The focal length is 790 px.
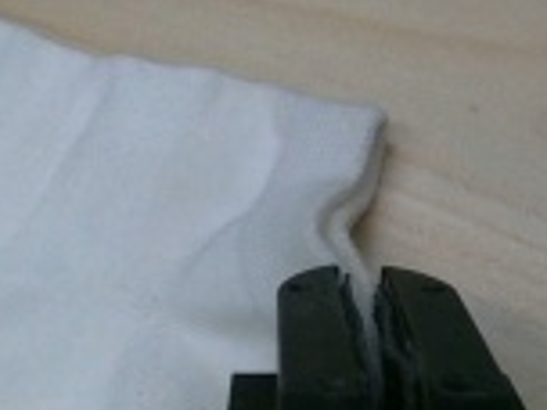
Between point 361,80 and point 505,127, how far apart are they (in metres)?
0.028

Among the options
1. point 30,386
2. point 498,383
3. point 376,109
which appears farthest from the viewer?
point 376,109

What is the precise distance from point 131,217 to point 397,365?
61 millimetres

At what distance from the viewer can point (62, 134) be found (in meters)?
0.150

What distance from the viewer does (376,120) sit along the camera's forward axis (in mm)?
131

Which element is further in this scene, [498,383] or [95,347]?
[95,347]

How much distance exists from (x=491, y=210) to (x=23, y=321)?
7.7cm

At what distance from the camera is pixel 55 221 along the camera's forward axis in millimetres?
136

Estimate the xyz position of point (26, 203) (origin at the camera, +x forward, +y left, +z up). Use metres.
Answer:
(0.142, 0.044, 0.000)

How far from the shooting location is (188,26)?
0.531 ft

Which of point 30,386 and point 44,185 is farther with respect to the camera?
point 44,185

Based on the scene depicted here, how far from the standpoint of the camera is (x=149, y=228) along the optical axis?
0.415 ft

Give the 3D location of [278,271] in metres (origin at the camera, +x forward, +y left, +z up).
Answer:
(0.108, -0.001, -0.009)

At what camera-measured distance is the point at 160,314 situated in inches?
4.45

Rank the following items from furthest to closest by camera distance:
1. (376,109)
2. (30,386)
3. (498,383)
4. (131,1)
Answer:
(131,1) → (376,109) → (30,386) → (498,383)

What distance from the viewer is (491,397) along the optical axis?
7.1cm

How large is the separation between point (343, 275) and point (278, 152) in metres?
0.031

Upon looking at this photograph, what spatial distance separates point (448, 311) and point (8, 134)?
0.334ft

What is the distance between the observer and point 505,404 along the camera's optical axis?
0.232 feet

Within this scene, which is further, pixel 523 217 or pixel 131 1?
pixel 131 1

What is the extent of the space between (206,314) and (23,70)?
8.2cm

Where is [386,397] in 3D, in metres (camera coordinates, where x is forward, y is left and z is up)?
(0.086, -0.013, -0.022)

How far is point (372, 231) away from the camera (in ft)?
0.395
